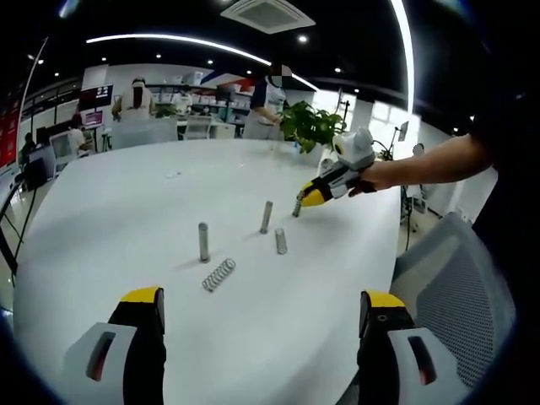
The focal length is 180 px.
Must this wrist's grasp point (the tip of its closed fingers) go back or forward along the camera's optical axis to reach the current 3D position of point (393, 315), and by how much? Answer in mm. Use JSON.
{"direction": "back", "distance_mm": 53}

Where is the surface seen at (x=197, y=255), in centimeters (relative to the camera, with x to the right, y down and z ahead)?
(-9.9, 6.6, 23.5)

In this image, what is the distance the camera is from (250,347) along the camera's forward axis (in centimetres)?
13.6

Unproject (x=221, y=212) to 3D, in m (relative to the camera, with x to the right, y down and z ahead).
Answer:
(-0.089, 0.006, 0.347)

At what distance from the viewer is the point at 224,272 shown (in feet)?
0.70

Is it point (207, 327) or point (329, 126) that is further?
point (329, 126)

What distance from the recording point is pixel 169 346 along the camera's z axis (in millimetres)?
114

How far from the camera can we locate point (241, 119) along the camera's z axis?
14.113ft

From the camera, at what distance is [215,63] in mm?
3752

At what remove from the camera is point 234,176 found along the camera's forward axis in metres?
0.54

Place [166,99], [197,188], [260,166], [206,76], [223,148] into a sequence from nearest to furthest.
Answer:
[197,188]
[260,166]
[223,148]
[166,99]
[206,76]

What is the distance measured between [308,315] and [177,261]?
0.18m

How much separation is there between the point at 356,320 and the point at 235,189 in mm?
395

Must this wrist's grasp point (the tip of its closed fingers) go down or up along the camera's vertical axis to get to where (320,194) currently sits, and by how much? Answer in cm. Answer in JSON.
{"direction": "up", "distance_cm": 8.7}

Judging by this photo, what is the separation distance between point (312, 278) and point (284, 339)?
0.10m

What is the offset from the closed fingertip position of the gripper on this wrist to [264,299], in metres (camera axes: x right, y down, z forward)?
(-0.006, 0.048, 0.078)

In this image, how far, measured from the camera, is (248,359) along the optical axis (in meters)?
0.12

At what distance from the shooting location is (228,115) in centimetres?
384.4

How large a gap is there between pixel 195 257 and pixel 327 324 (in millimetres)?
194

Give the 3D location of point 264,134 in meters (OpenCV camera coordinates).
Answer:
(-0.018, -0.701, 1.578)

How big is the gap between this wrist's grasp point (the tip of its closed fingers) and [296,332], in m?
0.09

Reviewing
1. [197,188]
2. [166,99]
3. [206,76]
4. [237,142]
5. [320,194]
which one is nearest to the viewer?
[320,194]

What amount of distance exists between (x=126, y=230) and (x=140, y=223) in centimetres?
3.3

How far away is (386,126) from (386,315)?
548.6 cm

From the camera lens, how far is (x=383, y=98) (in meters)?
3.48

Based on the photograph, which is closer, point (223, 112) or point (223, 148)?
point (223, 148)

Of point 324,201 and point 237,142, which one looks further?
point 237,142
